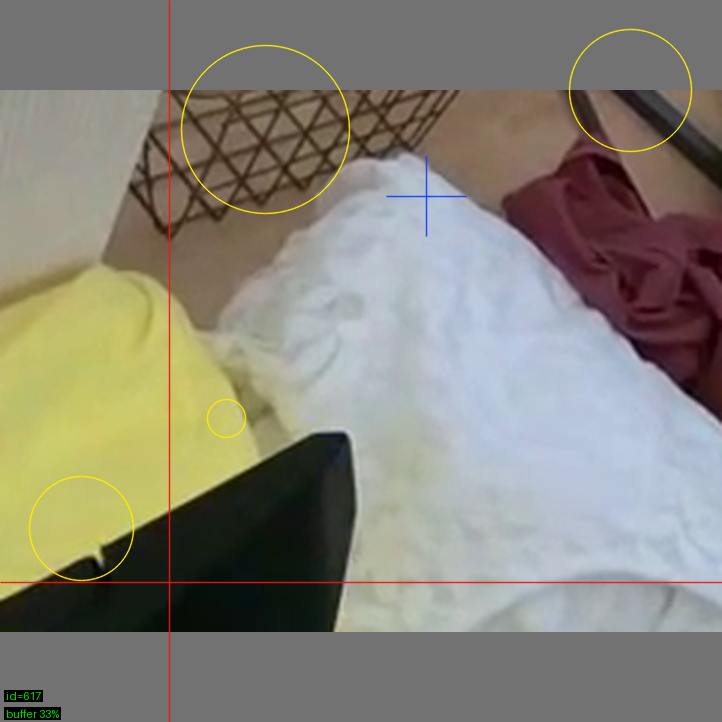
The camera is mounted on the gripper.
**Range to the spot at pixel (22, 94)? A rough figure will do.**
29 centimeters

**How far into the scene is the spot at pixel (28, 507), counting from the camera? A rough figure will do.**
34 centimeters

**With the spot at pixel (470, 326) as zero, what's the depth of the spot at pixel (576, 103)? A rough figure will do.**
23 centimeters

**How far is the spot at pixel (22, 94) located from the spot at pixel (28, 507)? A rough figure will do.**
13 centimeters

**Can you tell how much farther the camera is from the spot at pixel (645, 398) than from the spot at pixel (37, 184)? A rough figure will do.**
8 centimeters

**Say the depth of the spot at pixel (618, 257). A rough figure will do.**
47 centimeters

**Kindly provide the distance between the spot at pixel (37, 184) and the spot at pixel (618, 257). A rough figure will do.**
26 centimeters

